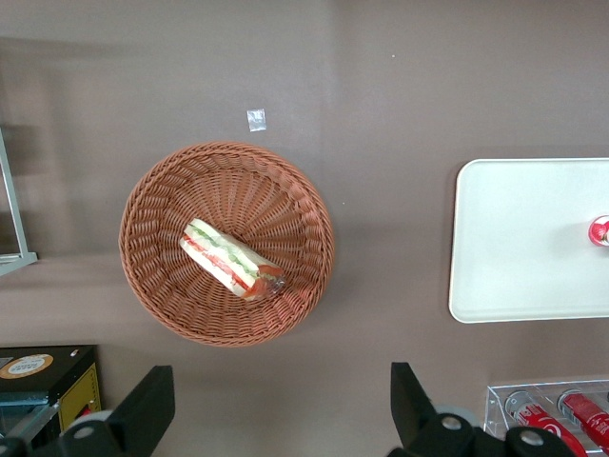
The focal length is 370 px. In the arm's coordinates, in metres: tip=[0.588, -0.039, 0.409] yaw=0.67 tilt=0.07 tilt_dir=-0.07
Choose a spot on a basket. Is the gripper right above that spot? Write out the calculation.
Basket: pixel (152, 276)
Going straight down, the gripper lands at: (283, 213)
Error right in the picture ≈ -0.195 m
Error up in the picture ≈ -0.087 m
Picture right, in the arm's axes = (cos(yaw), sin(yaw)) = (cos(0.67), sin(0.67)) = (0.784, 0.621)
Picture up, in the arm's axes = (-sin(yaw), cos(yaw)) = (-0.621, 0.784)
Move = error right × picture right + error up × picture up = -0.195 × (0.784, 0.621) + (-0.087) × (-0.621, 0.784) = (-0.099, -0.189) m
Target = tip + move = (0.588, -0.039) + (-0.099, -0.189) = (0.489, -0.228) m
Length of the move = √((-0.099)² + (-0.189)²) = 0.213 m
Lined up (within 0.02 m)? 0.213 ≥ 0.02, so no
